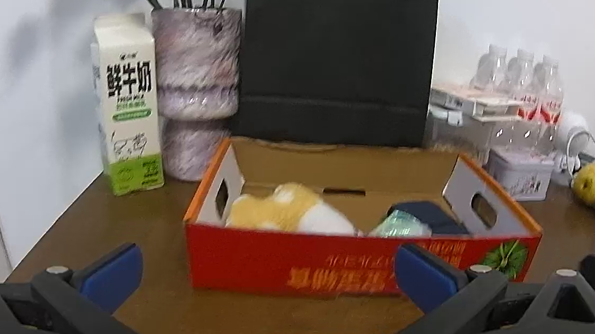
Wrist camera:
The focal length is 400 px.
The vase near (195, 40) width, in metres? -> 0.11 m
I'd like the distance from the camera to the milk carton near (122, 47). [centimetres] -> 45 cm
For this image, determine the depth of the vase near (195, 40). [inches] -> 19 in
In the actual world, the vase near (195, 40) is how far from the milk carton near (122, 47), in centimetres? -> 9 cm
